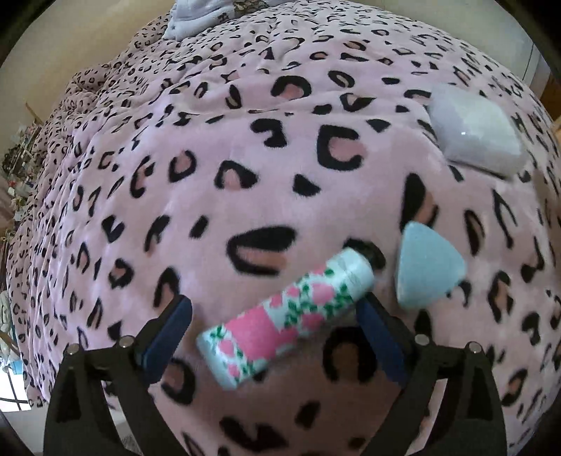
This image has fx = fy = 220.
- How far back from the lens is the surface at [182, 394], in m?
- That's 0.101 m.
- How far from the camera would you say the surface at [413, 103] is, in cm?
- The depth is 12.9 cm.
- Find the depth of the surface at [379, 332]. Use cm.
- 7.8 cm or so.
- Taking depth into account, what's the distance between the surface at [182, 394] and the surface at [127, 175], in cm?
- roughly 21.1 cm
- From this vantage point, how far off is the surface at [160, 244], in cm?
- About 14.5 cm from the camera.
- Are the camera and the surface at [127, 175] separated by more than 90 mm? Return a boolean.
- True
